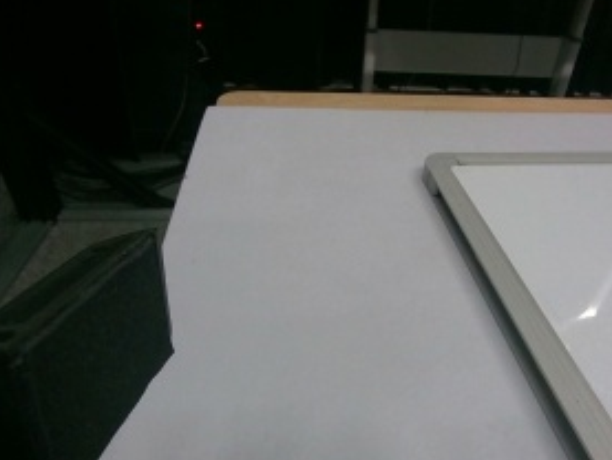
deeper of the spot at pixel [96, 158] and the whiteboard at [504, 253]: spot at pixel [96, 158]
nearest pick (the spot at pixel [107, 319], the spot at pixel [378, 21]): spot at pixel [107, 319]
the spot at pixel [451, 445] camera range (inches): 6.9
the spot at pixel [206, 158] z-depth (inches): 14.4
